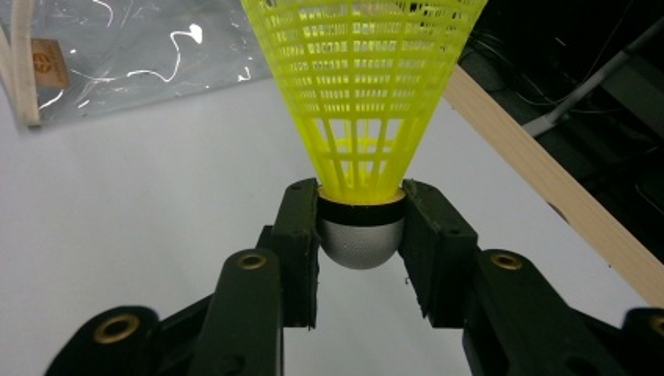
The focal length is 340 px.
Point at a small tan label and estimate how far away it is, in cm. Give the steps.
Position in the image: (52, 77)
Edge pixels: (48, 40), (52, 86)
Span in pixels = sqrt((52 - 48)^2 + (86 - 40)^2) = 46 px
Physical span ≈ 3.0 cm
Distance from the camera = focal length * physical span / span in pixels = 340 * 3.0 / 46 = 22.2 cm
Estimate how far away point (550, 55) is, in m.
1.686
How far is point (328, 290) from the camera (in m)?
0.224
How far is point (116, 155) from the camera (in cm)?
23.7
